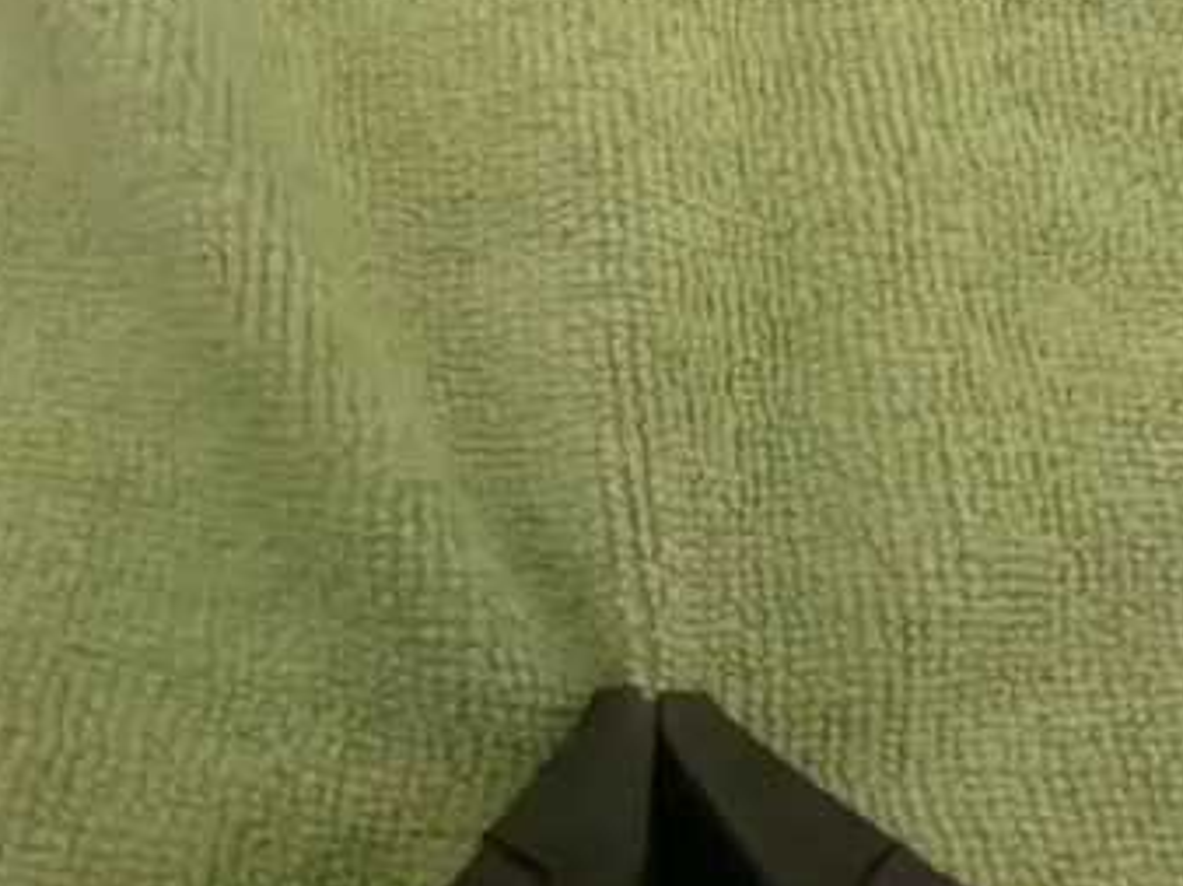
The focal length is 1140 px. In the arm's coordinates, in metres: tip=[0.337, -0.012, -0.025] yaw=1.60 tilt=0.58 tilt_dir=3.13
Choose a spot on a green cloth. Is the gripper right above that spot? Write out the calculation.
Green cloth: pixel (225, 344)
Going straight down, the gripper lands at: (651, 747)
Gap right in the image ≈ -0.044 m
Gap up in the image ≈ 0.041 m
Image right, in the arm's axes = (cos(yaw), sin(yaw)) = (cos(1.60), sin(1.60)) = (-0.029, 1.000)
Image up, in the arm's axes = (-sin(yaw), cos(yaw)) = (-1.000, -0.029)
Move = gap right × image right + gap up × image up = -0.044 × (-0.029, 1.000) + 0.041 × (-1.000, -0.029) = (-0.040, -0.045) m
Goal = tip + move = (0.337, -0.012) + (-0.040, -0.045) = (0.297, -0.057) m
Length of the move = √((-0.040)² + (-0.045)²) = 0.060 m
Lined up (within 0.02 m)? 0.060 ≥ 0.02, so no
